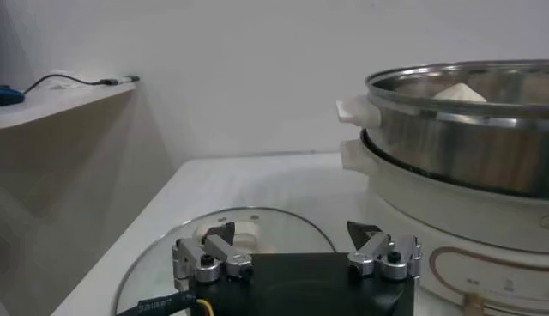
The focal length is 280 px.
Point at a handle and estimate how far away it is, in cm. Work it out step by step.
Position in the image: (358, 113)
Opposite edges: (337, 112), (379, 112)
Size in the image = 379 - 337 = 42 px
True size ≈ 4.8 cm
Depth = focal length * true size / size in the image = 280 * 4.8 / 42 = 32.0 cm
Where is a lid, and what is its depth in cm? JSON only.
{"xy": [271, 230], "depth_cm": 44.3}
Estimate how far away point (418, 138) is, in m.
0.261
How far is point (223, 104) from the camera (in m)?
0.691
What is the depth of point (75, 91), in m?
0.579
